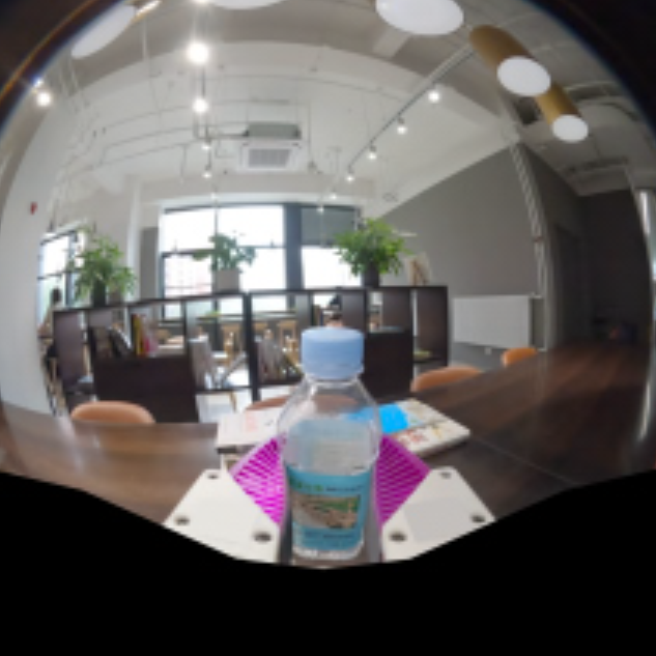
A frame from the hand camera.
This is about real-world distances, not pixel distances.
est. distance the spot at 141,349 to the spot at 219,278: 0.67 meters.
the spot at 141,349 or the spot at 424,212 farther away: The spot at 424,212.
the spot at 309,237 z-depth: 6.02 meters.
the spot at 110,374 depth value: 1.23 meters.
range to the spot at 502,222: 2.98 meters.
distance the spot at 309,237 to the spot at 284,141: 3.36 meters.
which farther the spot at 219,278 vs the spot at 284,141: The spot at 284,141.
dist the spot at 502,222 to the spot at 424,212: 1.84 meters.
